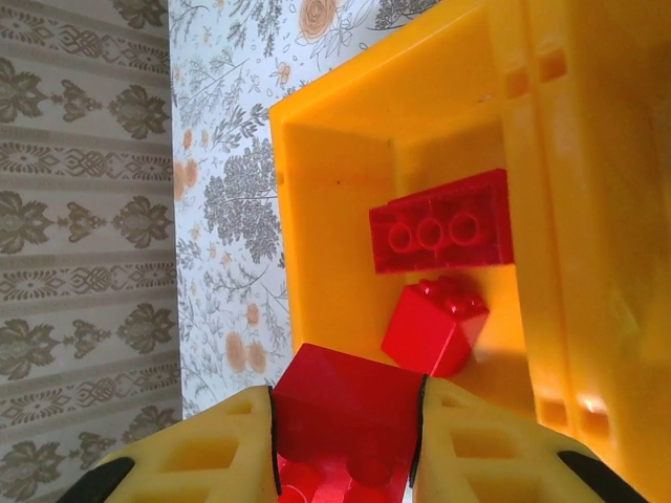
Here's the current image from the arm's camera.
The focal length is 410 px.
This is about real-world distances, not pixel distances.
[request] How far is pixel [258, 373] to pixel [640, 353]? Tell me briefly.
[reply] Going straight from pixel [258, 373] to pixel [640, 353] covers 31 centimetres.
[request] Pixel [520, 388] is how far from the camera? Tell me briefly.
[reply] Pixel [520, 388] sits 19 centimetres from the camera.
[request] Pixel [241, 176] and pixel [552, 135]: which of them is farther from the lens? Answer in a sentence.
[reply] Of the pair pixel [241, 176] and pixel [552, 135], the one farther out is pixel [241, 176].
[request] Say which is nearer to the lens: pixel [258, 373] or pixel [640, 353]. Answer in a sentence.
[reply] In this photo, of pixel [258, 373] and pixel [640, 353], the one closer to the camera is pixel [640, 353].
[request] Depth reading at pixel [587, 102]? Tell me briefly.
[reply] Pixel [587, 102] appears at a camera distance of 10 centimetres.
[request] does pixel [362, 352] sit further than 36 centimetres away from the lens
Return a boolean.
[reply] false
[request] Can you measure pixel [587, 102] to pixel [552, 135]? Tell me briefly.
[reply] The distance of pixel [587, 102] from pixel [552, 135] is about 1 centimetre.
